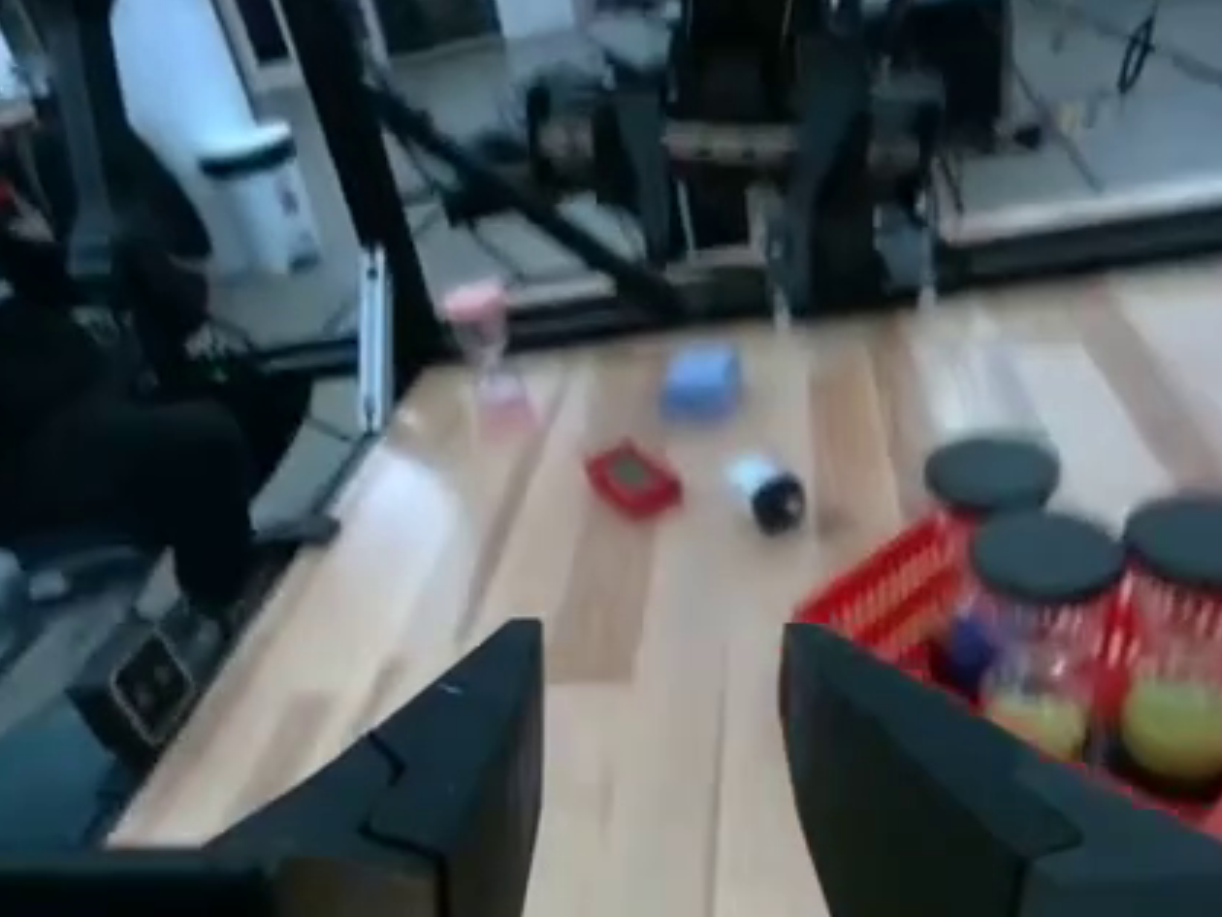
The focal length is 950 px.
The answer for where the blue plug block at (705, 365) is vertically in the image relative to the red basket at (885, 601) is up.
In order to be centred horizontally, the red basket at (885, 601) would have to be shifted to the left.
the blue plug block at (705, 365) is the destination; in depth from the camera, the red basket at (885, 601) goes farther
